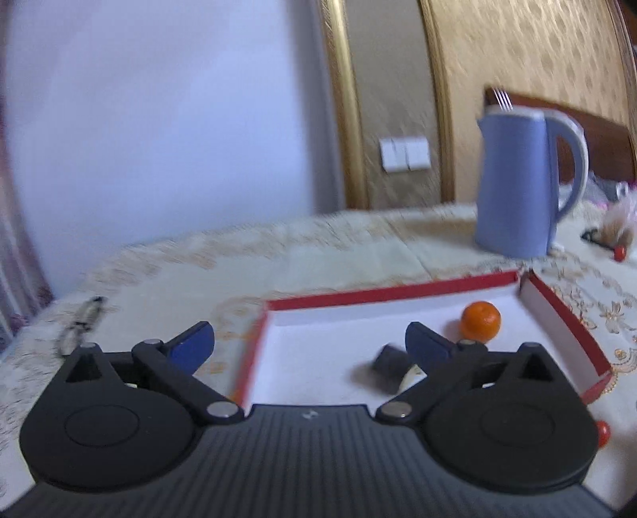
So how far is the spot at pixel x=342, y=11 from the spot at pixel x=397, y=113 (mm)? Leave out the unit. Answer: 371
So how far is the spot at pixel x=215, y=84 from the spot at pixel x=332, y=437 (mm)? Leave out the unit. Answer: 959
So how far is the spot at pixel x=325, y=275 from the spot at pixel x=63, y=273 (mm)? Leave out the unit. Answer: 1083
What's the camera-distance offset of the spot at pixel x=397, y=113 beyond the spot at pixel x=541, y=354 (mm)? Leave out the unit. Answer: 756
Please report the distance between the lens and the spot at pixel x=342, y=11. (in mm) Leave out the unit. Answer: 666
